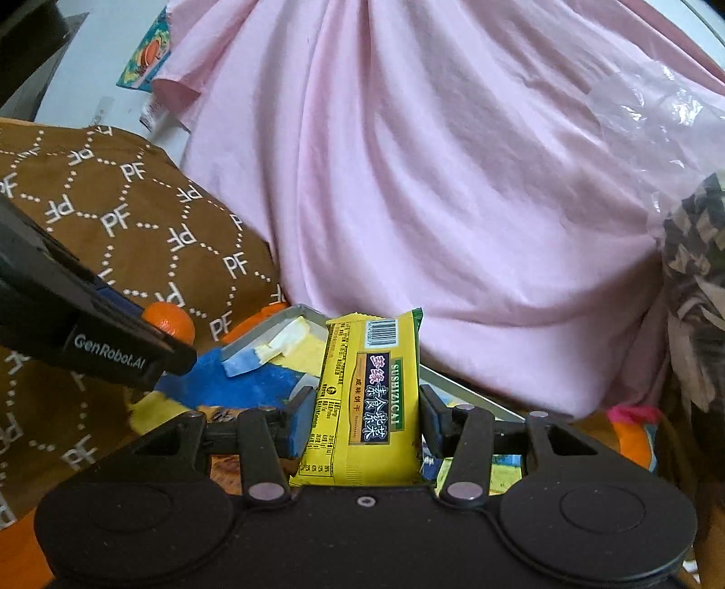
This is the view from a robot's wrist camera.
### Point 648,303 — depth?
40.7 cm.

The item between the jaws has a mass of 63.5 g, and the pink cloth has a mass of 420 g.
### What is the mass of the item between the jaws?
63.5 g

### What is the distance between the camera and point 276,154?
38.3 cm.

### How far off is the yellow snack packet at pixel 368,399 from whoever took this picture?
13.3 cm.

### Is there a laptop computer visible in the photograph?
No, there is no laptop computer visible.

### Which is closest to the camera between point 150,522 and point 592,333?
Point 150,522.

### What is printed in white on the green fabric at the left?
The fabric is brown; it bears "PF"

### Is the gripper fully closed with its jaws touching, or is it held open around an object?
Held open around an object

